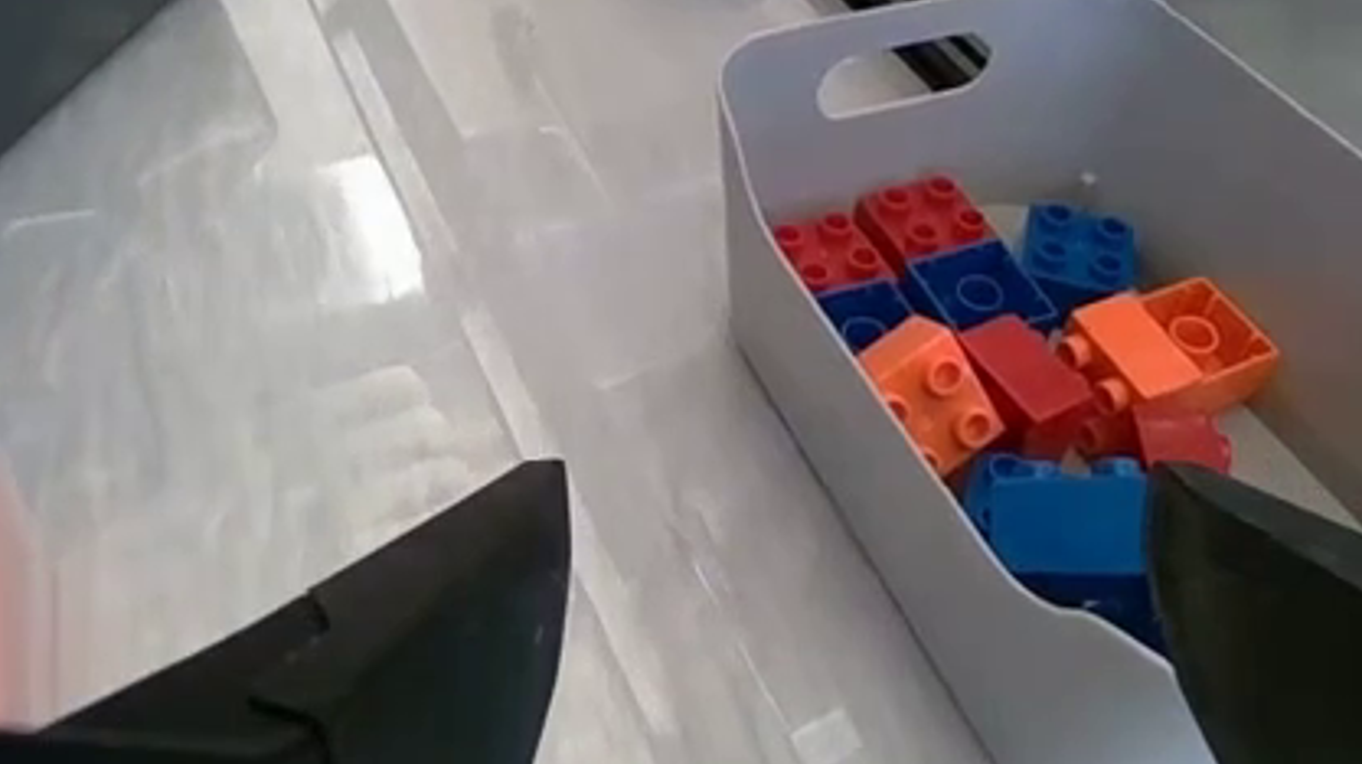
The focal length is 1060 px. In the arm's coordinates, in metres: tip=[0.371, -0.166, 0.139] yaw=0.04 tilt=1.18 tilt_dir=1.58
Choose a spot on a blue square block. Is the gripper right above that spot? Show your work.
Blue square block: at (968, 288)
Spot straight below the gripper: below the picture
Gap right in the picture: about 0.058 m
Gap up in the picture: about 0.159 m
Picture right, in the arm's axes = (cos(yaw), sin(yaw)) = (cos(0.04), sin(0.04)) = (0.999, 0.040)
Picture up, in the arm's axes = (-sin(yaw), cos(yaw)) = (-0.040, 0.999)
Move = gap right * picture right + gap up * picture up = 0.058 * (0.999, 0.040) + 0.159 * (-0.040, 0.999) = (0.052, 0.161) m
Target = tip + move = (0.371, -0.166) + (0.052, 0.161) = (0.423, -0.005) m
Distance to move = sqrt(0.052^2 + 0.161^2) = 0.169 m
Lined up (within 0.02 m)? 0.169 >= 0.02, so no
